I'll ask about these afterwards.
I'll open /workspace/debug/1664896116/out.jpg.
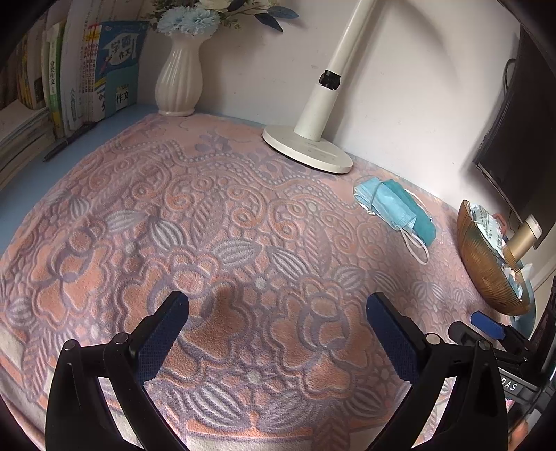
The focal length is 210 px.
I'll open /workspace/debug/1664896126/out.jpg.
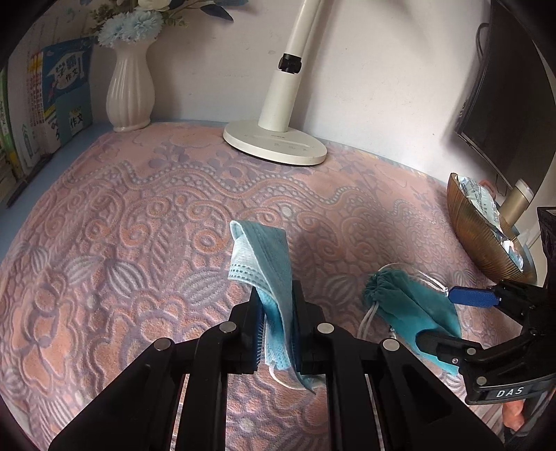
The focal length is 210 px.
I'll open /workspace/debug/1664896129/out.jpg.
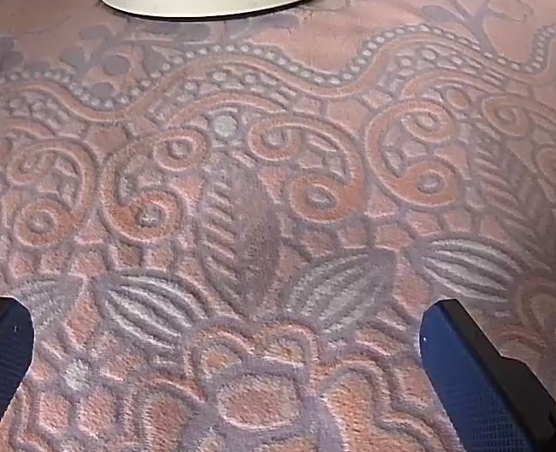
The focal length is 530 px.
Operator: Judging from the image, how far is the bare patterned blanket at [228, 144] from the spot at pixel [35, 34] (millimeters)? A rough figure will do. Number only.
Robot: 154
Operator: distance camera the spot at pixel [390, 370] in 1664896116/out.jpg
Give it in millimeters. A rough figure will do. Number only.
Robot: 122
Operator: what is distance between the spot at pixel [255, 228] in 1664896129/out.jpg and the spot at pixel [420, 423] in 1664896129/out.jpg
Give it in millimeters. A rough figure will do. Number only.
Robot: 82
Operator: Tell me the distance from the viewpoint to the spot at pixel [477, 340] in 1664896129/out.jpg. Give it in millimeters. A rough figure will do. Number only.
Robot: 96
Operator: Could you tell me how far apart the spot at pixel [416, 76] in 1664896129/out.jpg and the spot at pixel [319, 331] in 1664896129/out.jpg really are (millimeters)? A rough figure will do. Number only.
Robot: 130
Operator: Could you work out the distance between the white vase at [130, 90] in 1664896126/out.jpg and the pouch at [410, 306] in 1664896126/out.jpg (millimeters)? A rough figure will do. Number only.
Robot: 435
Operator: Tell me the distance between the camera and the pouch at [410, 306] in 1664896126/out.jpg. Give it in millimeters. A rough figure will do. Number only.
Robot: 129
